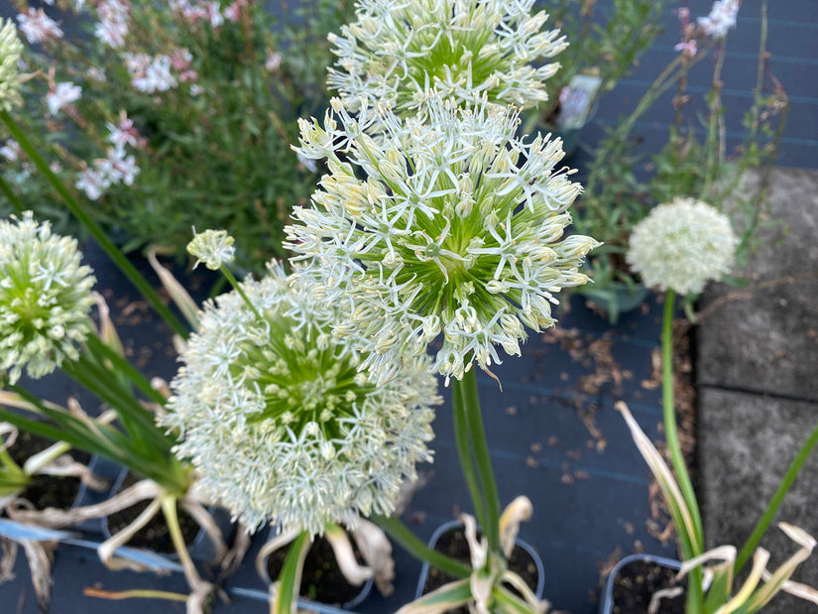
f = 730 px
Prompt: Judging by the image, how wide do you think the white allium flower head at (437, 233) is?
Response: 5.4 in, roughly.

Prompt: Identify whichever of the black plastic nursery pot at (160, 528) and the white allium flower head at (437, 233) lies farther from the camera.
Response: That would be the black plastic nursery pot.

